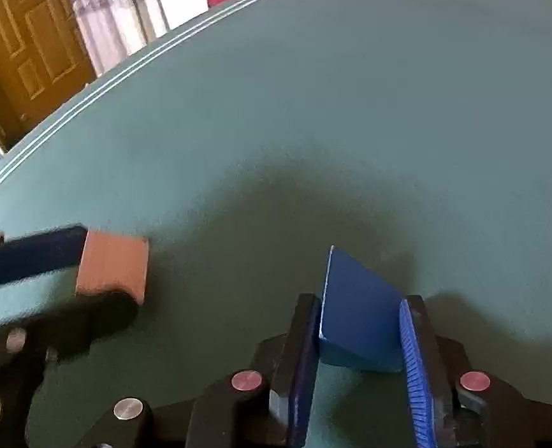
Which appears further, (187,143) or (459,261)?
(187,143)

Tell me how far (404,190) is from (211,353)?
0.338 feet

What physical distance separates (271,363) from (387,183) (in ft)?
0.34

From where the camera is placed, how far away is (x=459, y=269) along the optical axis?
0.432ft

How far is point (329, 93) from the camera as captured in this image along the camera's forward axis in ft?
0.73

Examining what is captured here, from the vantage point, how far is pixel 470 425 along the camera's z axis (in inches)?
2.57

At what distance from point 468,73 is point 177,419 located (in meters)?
0.23

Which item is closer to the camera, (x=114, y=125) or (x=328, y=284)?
(x=328, y=284)

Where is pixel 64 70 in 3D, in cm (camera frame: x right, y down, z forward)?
(-131.0, -86.3, 197.2)

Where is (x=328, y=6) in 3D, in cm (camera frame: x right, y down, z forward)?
(4.0, -19.5, 31.4)

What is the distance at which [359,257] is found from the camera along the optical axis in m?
0.15

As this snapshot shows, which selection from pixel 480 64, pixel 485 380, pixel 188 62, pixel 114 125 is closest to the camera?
pixel 485 380

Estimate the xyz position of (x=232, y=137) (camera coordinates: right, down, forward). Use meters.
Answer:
(-0.025, -0.048, 0.217)

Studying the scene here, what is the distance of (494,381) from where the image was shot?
0.07 m

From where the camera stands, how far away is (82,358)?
15.0 cm

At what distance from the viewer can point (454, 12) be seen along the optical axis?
0.854 feet

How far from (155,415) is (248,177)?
0.13 m

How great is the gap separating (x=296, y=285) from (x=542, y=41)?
0.802 ft

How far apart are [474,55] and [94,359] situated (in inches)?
10.77

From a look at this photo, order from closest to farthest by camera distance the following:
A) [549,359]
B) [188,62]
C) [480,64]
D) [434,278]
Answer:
[549,359], [434,278], [480,64], [188,62]

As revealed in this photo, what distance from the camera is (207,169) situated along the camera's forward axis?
20.4 cm

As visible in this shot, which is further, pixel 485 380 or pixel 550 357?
pixel 550 357

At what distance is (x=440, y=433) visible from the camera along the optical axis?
6.4 centimetres
